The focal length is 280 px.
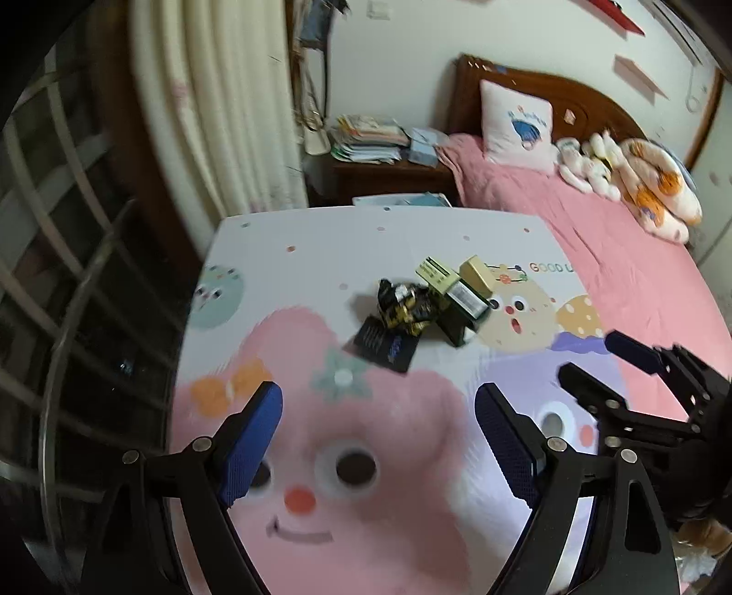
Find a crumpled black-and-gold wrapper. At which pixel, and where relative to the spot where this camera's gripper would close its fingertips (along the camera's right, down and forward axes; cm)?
(404, 309), offset (2.9, -3.9, 18.9)

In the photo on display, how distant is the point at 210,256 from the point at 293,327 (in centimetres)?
22.6

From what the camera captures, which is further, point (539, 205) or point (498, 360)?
point (539, 205)

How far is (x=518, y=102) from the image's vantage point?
33.50 inches

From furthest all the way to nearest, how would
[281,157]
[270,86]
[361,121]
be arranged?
[361,121], [281,157], [270,86]

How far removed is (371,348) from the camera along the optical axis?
1.145 ft

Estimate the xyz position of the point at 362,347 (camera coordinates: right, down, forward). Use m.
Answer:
(-0.021, 0.043, 0.351)

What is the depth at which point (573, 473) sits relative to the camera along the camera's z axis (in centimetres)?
5.9

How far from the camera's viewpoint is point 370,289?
0.405 metres

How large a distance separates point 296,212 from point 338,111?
3.046 feet

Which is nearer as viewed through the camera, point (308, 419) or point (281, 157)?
point (308, 419)

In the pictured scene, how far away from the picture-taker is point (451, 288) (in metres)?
0.313

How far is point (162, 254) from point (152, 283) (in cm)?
9.1

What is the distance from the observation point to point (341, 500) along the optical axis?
0.817 ft

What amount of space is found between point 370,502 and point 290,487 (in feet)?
0.286

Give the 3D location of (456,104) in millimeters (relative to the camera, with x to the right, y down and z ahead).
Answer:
(359, -968, 1008)

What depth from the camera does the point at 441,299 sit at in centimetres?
32.9

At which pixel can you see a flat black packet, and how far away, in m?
[384,343], 0.353 m

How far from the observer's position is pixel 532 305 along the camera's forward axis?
0.409m
